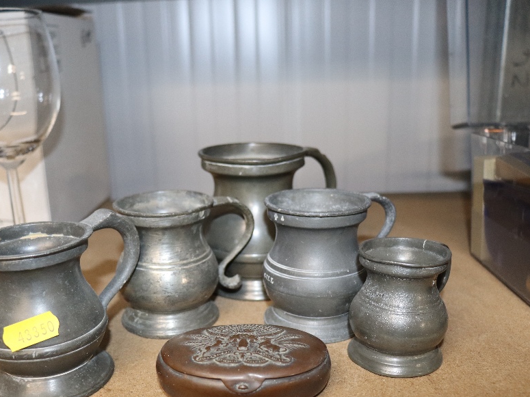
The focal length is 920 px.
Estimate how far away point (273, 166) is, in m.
0.555
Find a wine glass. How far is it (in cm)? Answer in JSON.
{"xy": [0, 84], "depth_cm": 55.3}
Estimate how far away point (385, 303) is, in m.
0.467
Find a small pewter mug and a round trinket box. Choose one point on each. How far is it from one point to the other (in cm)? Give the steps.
Small pewter mug: at (42, 290), depth ≈ 44.9 cm
Round trinket box: at (243, 367), depth ≈ 44.2 cm
Gap in the image plane ≈ 10.4 cm
Depth gap = 44.9 - 44.2 = 0.7 cm
Distance = √(gap in the image plane² + depth gap²) = √(10.4² + 0.7²) = 10.4 cm
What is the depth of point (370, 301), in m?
0.472
